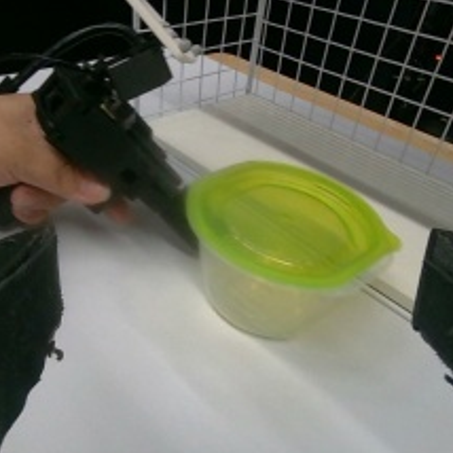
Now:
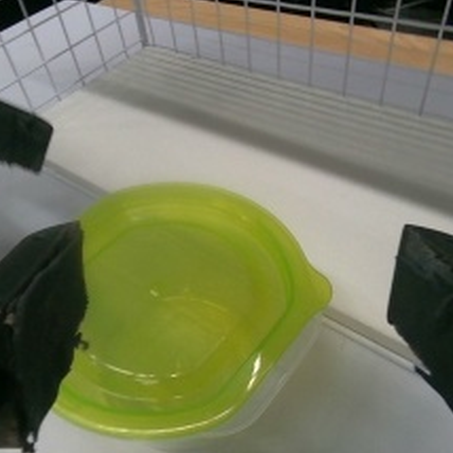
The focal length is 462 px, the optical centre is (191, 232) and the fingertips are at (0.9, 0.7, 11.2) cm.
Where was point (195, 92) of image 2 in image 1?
[286, 132]
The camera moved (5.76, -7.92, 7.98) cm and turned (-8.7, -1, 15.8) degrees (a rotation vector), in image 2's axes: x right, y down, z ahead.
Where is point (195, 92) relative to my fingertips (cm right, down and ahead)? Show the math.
Match in image 1: (286, 132)
Lens distortion: small
Corrected for the turn = (286, 132) rotated by (8.7, 1, -15.8) degrees = (257, 31)
Parallax in x = 257 − 195 = 62 px
Pixels from centre = 257 − 191 = 66 px
Depth = (focal length × move right − pixels from centre × move ahead) / parallax = (462 × 5.76 − 66 × 7.98) / 62 = (2661.12 − 526.68) / 62 = 2134.44 / 62 = 34.4 cm
Right of the camera = (x − centre x) × depth / focal length = (195 − 191) × 34.4 / 462 = 0.3 cm
Down from the camera = (y − centre y) × depth / focal length = (92 − 232) × 34.4 / 462 = -10.4 cm
From the fingertips = (right, down, depth) − fingertips = (0.3, -10.4, 34.4) − (0.9, 0.7, 11.2) = (-0.6, -11.1, 23.2) cm
Between the fingers? no
